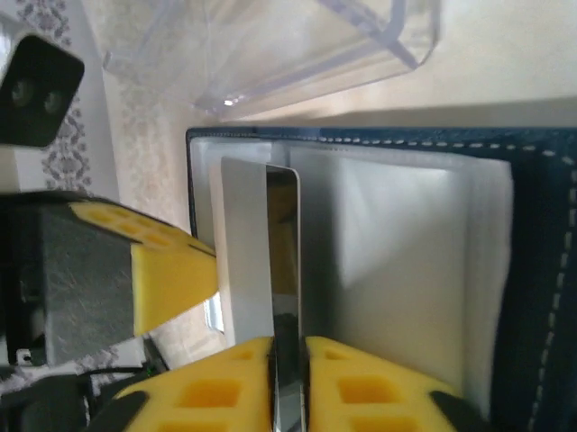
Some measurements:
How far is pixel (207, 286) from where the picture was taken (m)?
0.147 meters or so.
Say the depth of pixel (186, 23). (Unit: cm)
Roughly 18.1 centimeters.
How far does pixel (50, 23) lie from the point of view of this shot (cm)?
59.0 centimeters.
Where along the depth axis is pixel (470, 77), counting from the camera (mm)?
60 millimeters from the camera.
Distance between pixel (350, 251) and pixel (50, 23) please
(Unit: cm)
It comes to 73.5 centimeters.
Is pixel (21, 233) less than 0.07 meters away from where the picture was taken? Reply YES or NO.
NO
